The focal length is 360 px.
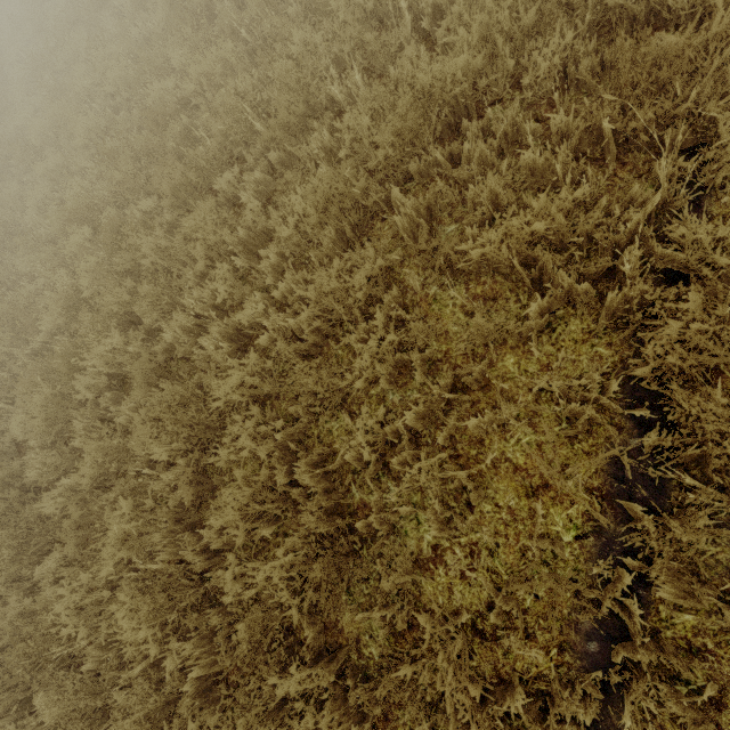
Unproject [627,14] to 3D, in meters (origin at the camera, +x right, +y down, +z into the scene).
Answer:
(2.10, -2.80, 2.91)

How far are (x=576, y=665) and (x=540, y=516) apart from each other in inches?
33.7

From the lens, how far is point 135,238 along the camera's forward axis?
4414 mm

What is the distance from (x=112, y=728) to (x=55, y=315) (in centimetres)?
498

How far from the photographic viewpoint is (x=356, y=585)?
288cm

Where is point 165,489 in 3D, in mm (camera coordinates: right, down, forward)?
(-2057, 1291, 3771)

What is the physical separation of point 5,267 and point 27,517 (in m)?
5.05

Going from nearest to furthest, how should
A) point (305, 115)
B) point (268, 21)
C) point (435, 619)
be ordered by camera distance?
point (435, 619), point (305, 115), point (268, 21)

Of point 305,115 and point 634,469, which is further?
point 305,115

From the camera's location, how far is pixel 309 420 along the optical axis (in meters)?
3.37

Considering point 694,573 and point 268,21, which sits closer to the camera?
point 694,573

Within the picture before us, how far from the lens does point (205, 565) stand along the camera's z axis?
3328mm

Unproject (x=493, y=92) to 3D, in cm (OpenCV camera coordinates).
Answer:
(121, -257, 345)

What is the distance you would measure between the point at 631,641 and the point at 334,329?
122 inches

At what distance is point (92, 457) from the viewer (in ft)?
13.4

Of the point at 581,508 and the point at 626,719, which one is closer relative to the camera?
the point at 626,719

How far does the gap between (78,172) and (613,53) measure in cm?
881

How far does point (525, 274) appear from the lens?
2.79 m

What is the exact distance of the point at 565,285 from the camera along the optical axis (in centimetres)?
252

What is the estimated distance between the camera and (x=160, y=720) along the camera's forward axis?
10.3ft

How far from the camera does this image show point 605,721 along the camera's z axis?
207 cm

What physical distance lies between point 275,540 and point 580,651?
2.39m

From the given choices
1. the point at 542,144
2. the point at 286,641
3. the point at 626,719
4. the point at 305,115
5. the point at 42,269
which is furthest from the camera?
the point at 42,269
